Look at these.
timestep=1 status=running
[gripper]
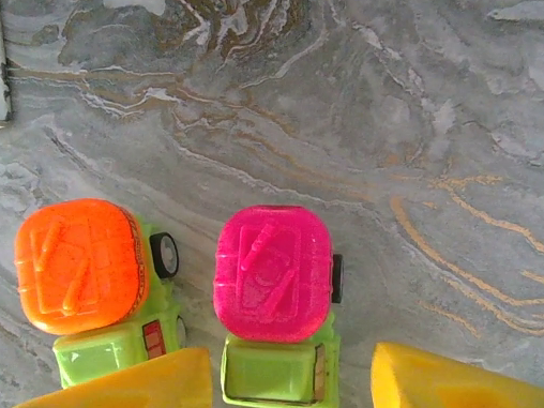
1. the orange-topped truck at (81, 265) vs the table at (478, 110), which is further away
The table, I'd say.
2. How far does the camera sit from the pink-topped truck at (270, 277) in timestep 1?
That's 86 millimeters.
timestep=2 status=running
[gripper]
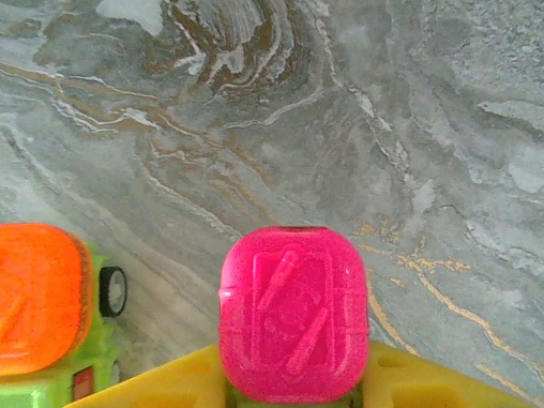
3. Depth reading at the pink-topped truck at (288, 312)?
About 67 millimeters.
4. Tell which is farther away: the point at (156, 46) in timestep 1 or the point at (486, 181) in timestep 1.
The point at (156, 46) in timestep 1 is the more distant one.
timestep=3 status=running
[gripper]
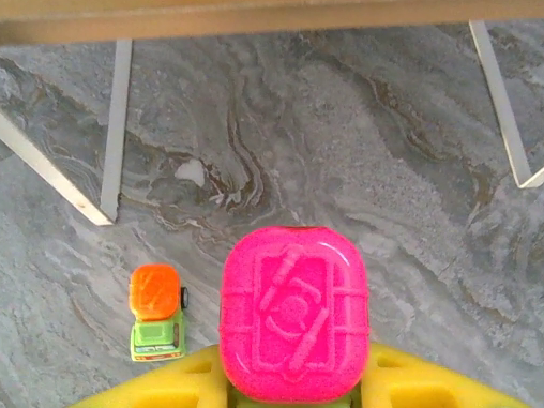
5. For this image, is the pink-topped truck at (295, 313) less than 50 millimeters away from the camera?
No
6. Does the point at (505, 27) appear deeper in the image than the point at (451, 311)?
Yes
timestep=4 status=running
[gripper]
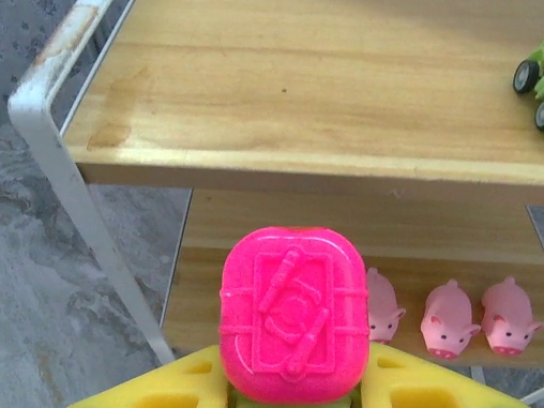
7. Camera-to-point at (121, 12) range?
Roughly 204 millimeters from the viewpoint.
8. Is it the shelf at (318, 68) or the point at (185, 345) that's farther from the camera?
Farther: the point at (185, 345)
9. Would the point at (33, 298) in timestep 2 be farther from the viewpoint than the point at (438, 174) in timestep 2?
No
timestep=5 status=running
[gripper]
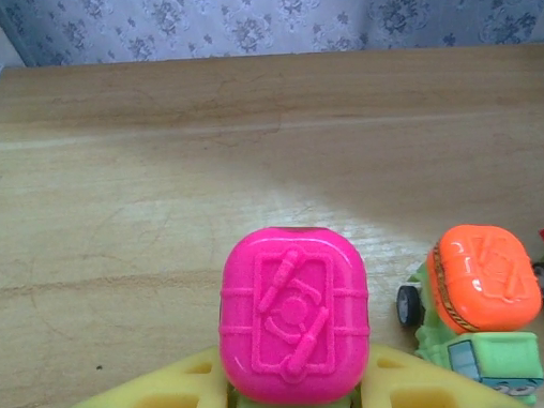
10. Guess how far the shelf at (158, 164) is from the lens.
Around 179 millimeters.
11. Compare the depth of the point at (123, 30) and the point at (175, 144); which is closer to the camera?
Closer: the point at (175, 144)
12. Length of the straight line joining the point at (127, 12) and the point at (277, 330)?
That's roughly 608 millimeters.
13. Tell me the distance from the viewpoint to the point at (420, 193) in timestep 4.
The point at (420, 193) in timestep 4 sits about 143 millimeters away.
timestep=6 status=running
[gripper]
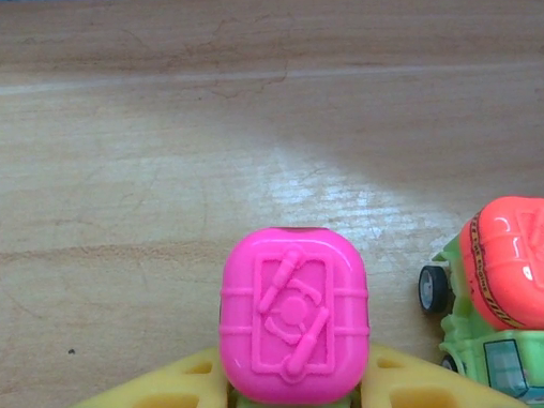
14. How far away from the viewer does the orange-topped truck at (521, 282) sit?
It's 83 millimeters away.
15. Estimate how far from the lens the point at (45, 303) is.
About 121 millimeters.
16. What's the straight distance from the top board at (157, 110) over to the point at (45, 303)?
About 75 millimeters.
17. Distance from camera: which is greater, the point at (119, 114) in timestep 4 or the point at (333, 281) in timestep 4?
the point at (119, 114) in timestep 4
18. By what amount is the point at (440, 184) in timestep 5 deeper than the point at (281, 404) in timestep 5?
It's 103 millimeters deeper.
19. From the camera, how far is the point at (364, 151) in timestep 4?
Approximately 145 millimeters.
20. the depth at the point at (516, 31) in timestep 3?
About 331 millimeters from the camera.
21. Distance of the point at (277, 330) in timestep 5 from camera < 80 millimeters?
Yes
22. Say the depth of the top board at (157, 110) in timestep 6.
Maybe 156 millimeters.
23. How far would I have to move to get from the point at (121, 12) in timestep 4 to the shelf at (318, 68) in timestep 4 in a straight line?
Approximately 103 millimeters.
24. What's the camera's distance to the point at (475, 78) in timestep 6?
Somewhere near 160 millimeters.
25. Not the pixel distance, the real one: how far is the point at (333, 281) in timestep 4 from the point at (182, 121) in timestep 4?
~105 millimeters
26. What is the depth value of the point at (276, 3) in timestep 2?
129 millimeters or so.
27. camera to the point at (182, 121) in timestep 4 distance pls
I'd estimate 154 millimeters.
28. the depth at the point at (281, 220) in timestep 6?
Its depth is about 132 millimeters.
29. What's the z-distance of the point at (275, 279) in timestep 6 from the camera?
Somewhere near 67 millimeters.
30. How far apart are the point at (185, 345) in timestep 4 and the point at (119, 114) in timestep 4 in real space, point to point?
Estimated: 175 millimeters.
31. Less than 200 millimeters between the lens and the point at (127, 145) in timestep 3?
No
